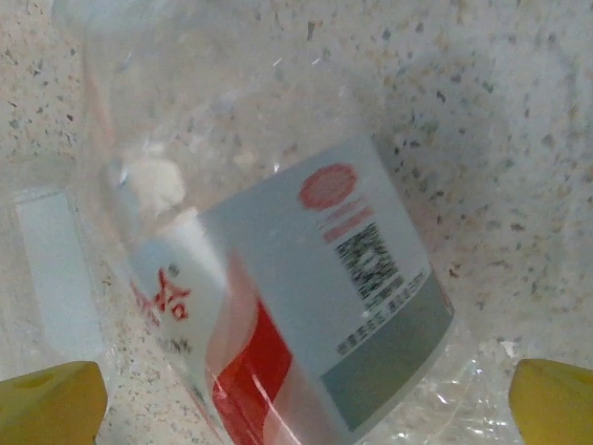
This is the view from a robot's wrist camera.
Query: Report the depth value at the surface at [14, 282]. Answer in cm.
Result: 18.1cm.
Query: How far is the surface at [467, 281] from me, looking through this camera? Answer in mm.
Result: 123mm.
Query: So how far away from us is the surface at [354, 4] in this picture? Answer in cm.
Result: 11.3cm.
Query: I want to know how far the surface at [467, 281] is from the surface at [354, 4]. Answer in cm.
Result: 8.6cm.
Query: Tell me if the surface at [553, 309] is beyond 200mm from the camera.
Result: No.
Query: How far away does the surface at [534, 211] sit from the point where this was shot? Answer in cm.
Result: 11.3cm.
